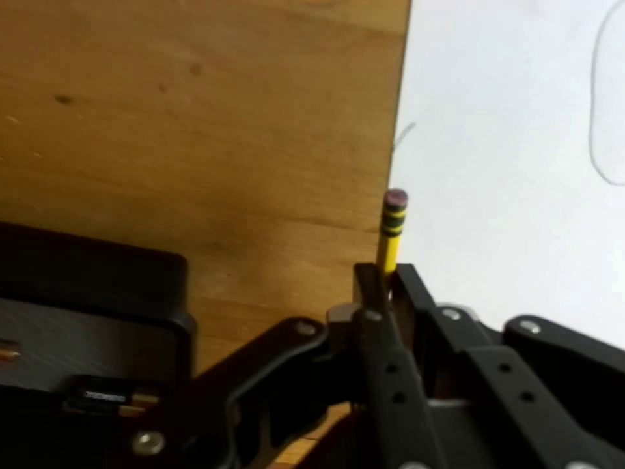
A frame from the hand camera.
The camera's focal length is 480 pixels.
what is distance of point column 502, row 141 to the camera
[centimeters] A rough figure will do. 19 centimeters.
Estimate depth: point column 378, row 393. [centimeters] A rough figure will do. 9 centimeters.
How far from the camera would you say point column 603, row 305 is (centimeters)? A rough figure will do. 24 centimeters.
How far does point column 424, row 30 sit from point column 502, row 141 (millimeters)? 54 millimeters.
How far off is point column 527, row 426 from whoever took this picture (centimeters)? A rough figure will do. 8 centimeters.
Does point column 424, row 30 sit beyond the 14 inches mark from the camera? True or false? False.
